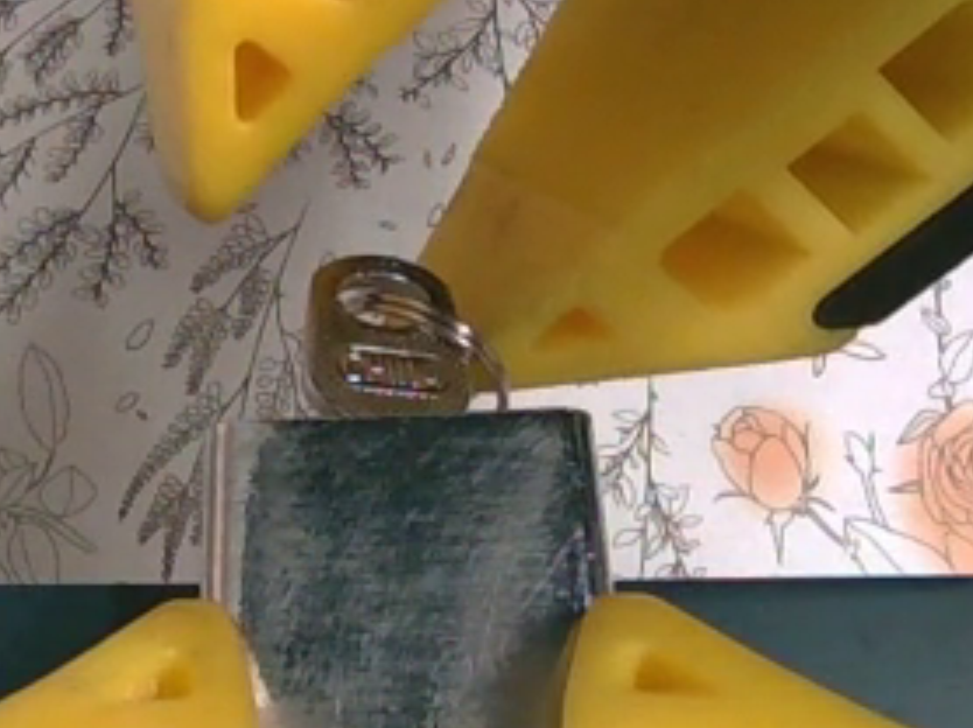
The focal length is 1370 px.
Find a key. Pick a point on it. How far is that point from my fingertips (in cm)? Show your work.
Where the fingertips would meet: pixel (409, 686), depth ≈ 9.4 cm
Key: pixel (390, 334), depth ≈ 11.0 cm
Forward = object depth − fingertip depth = 11.0 − 9.4 = 1.6 cm
Right of the fingertips ≈ -0.1 cm
Down from the fingertips ≈ -2.3 cm
Total distance = √(forward² + right² + down²) = √(1.6² + (-0.1)² + (-2.3)²) = 2.8 cm
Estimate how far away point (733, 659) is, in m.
0.082
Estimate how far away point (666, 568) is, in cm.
23.2
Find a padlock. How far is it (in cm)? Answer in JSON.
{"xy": [411, 554], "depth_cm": 9.3}
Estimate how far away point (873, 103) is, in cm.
11.1
